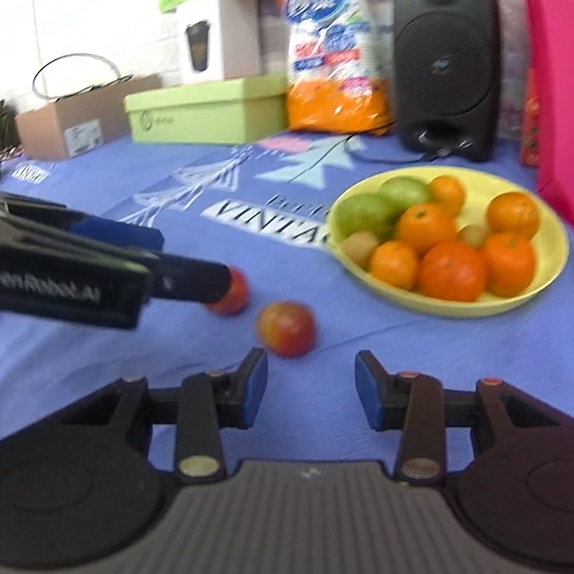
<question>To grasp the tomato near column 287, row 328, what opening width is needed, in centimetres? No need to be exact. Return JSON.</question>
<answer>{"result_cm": 3}</answer>
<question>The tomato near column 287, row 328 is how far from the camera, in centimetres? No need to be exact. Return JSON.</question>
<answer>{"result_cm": 19}</answer>
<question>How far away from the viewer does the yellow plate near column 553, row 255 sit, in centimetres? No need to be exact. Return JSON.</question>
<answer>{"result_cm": 23}</answer>
